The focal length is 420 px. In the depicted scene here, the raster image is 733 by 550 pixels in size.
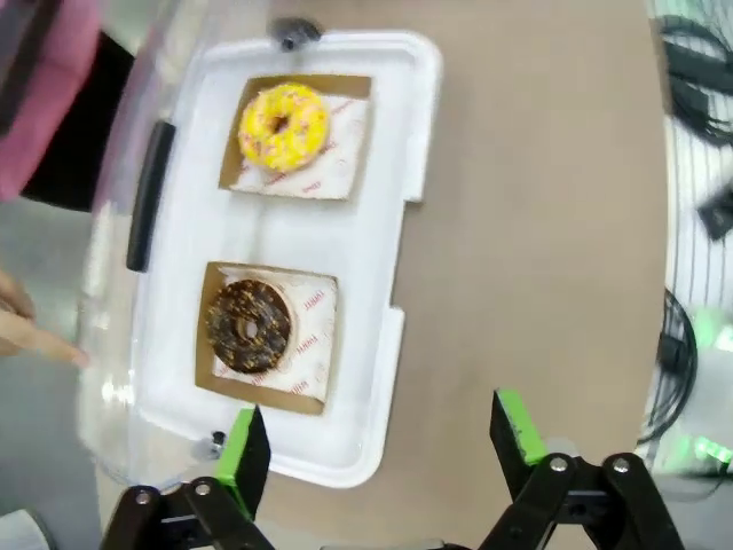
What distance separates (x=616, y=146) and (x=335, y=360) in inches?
13.85

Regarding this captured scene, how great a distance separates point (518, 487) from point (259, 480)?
3.13 inches

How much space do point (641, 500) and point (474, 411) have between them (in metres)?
0.303

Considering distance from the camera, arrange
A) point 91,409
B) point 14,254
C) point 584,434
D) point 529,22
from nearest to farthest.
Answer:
point 91,409 → point 584,434 → point 529,22 → point 14,254

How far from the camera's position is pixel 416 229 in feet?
1.261

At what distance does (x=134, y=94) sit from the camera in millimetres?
256

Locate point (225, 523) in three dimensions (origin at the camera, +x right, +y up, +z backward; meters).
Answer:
(-0.032, -0.055, -0.079)

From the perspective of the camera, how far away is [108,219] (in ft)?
0.828

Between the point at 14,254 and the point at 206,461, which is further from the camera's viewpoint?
the point at 14,254

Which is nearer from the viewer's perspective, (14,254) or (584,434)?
(584,434)

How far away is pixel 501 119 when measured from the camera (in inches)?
14.69

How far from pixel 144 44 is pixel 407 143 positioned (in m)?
0.255

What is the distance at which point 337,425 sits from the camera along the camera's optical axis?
38.4 centimetres

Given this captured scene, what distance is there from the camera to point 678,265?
0.452 meters

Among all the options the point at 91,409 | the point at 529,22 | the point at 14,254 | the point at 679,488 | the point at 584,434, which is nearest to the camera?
the point at 91,409

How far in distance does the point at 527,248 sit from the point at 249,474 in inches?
12.66

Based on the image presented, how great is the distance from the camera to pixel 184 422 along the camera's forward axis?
41.2 cm

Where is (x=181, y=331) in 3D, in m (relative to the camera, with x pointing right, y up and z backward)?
(-0.206, -0.057, -0.428)

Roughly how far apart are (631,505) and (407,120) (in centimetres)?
37.6

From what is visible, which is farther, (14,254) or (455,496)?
(14,254)

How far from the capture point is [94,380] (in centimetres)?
25.1

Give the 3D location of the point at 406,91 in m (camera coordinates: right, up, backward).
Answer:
(0.040, 0.189, -0.385)

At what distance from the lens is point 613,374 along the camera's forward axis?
0.338 meters
